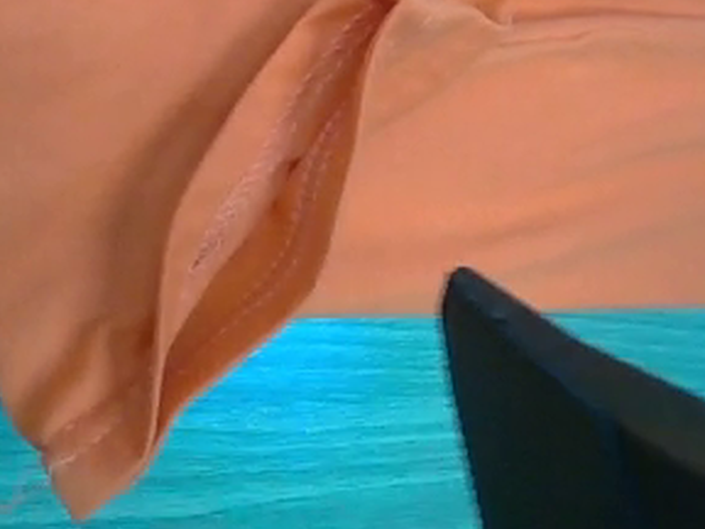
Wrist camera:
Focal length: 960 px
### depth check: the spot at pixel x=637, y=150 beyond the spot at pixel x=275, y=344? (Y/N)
Y

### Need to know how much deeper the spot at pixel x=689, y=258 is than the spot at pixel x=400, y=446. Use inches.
2.0

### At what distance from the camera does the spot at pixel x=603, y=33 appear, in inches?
12.3

